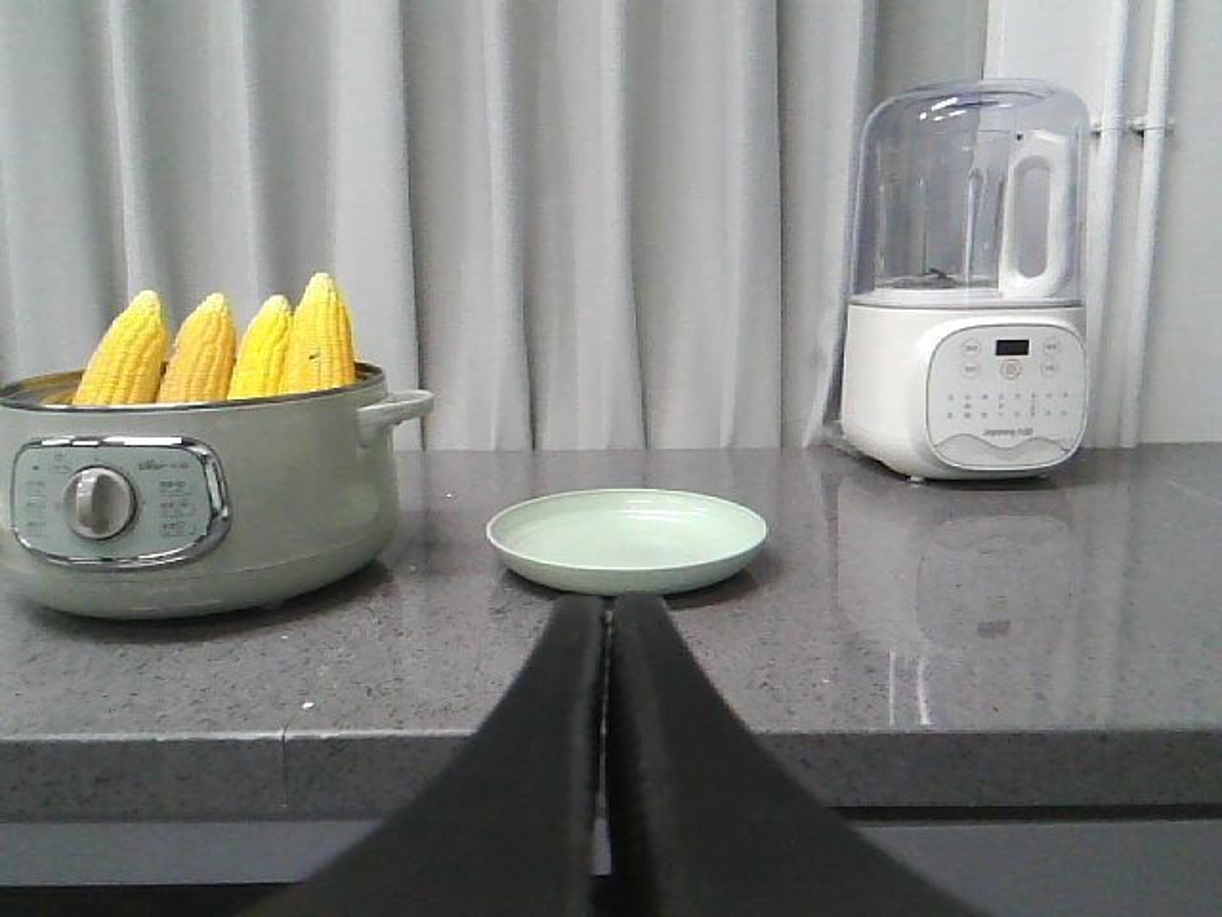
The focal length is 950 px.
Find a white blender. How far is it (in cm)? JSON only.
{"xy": [965, 344], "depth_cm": 80.9}
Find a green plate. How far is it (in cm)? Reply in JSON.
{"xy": [596, 543], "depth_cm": 68.7}
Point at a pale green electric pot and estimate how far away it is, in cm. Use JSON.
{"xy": [142, 511], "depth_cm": 52.4}
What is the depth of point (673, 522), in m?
0.71
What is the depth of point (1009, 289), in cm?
85.7
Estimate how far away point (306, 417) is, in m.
0.55
